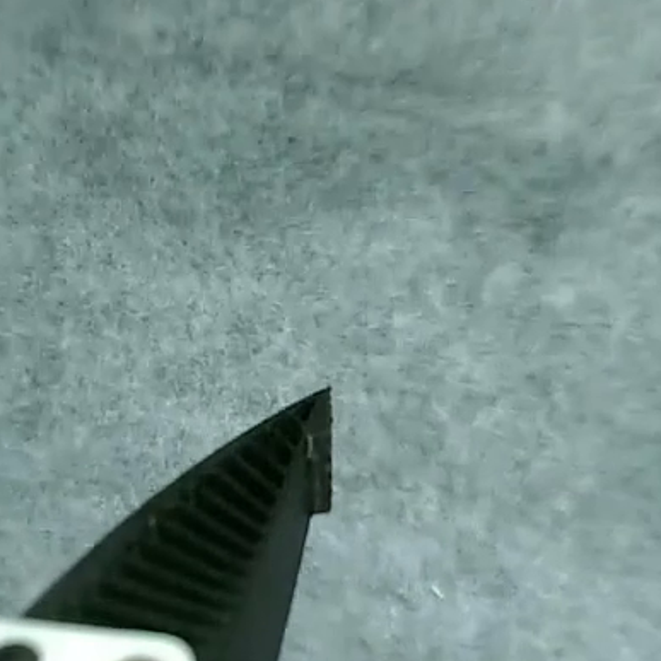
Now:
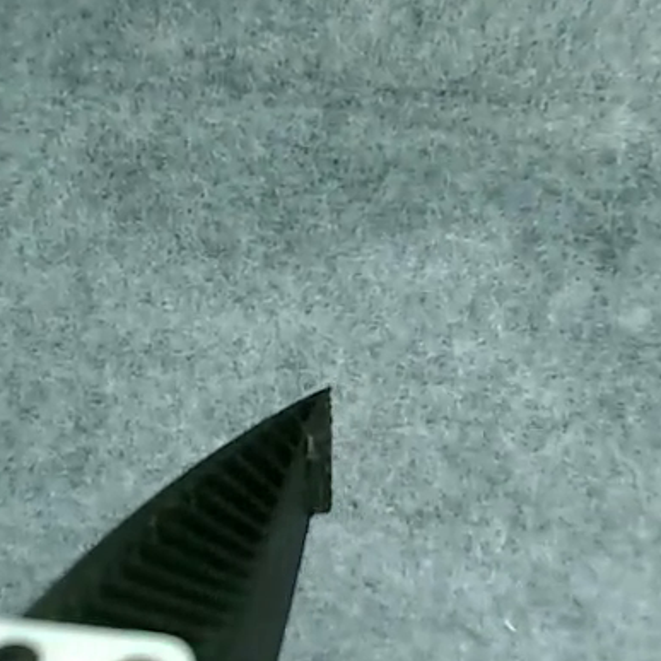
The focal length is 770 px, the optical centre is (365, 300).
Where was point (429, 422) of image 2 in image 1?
[368, 391]
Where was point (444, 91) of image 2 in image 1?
[394, 81]
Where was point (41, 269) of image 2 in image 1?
[9, 228]
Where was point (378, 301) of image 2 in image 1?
[325, 272]
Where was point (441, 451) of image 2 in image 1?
[379, 419]
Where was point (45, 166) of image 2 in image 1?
[19, 131]
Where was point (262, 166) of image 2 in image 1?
[223, 141]
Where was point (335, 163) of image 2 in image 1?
[291, 141]
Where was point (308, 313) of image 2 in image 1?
[259, 281]
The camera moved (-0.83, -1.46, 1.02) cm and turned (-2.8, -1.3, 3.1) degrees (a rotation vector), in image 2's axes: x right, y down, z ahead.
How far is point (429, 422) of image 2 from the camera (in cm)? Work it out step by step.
Same point in image 1: (368, 391)
Lens distortion: small
Without the rotation = (368, 391) rotated by (2.8, 1.3, -3.1) degrees = (389, 352)
Parallax in y = 352 − 422 = -70 px
Pixels from centre = 352 − 300 = 52 px
Depth = (focal length × move down − pixels from centre × move ahead) / parallax = (770 × (-1.46) − 52 × 1.02) / (-70) = (-1124.2 − 53.04) / (-70) = -1177.24 / (-70) = 16.8 cm
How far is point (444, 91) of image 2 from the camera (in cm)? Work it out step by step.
Same point in image 1: (394, 81)
Lens distortion: small
Without the rotation = (394, 81) rotated by (2.8, 1.3, -3.1) degrees = (399, 38)
Parallax in y = 38 − 91 = -53 px
Pixels from centre = 38 − 300 = -262 px
Depth = (focal length × move down − pixels from centre × move ahead) / parallax = (770 × (-1.46) − (-262) × 1.02) / (-53) = (-1124.2 − (-267.24)) / (-53) = -856.96 / (-53) = 16.2 cm
